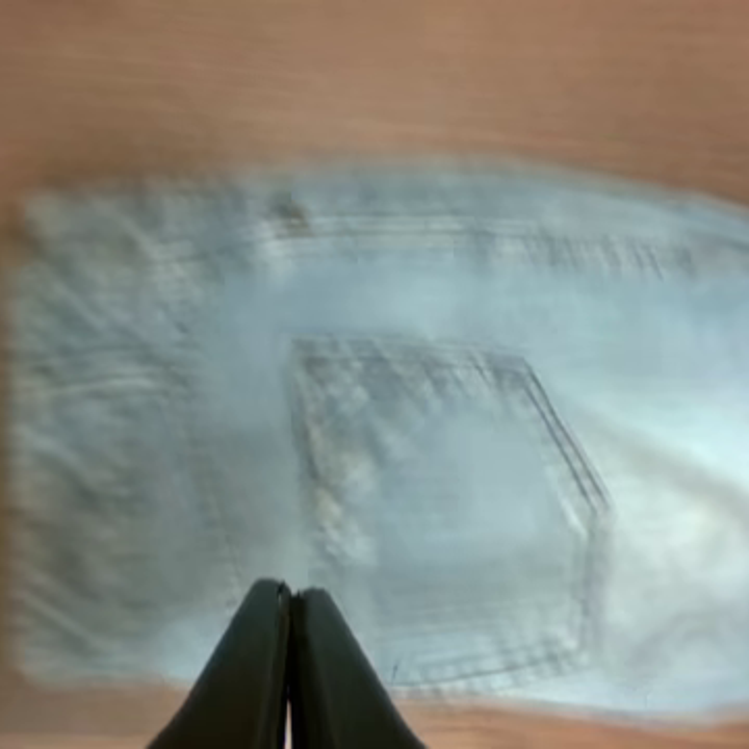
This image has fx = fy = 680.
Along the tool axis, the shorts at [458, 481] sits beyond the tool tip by 175 millimetres.
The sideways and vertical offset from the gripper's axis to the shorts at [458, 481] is 73 millimetres to the right and 99 millimetres down.
